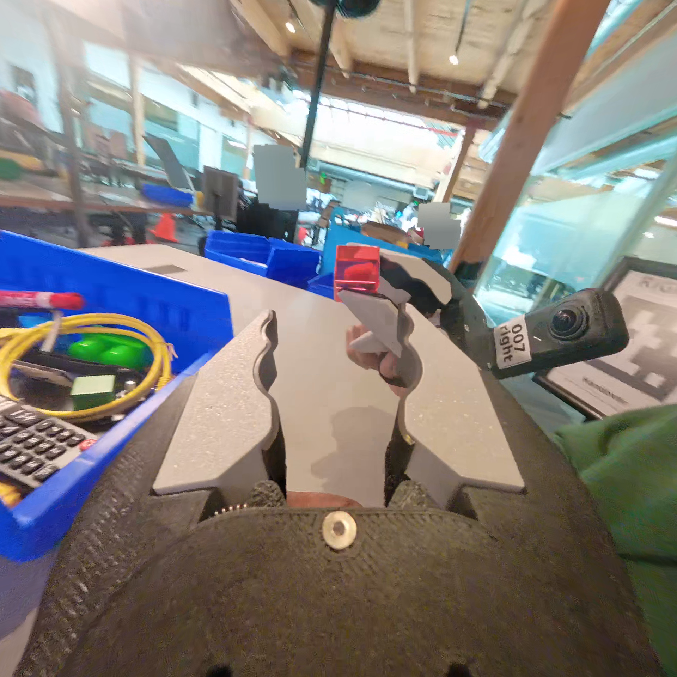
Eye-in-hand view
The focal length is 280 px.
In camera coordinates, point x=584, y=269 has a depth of 113.9in.
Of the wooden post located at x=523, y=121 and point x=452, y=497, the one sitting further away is the wooden post located at x=523, y=121.
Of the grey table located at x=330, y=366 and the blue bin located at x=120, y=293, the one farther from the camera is the grey table.
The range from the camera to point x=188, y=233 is 163.7in.
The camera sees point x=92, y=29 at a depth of 158.8in.
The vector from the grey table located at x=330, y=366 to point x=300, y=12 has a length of 231.6in.
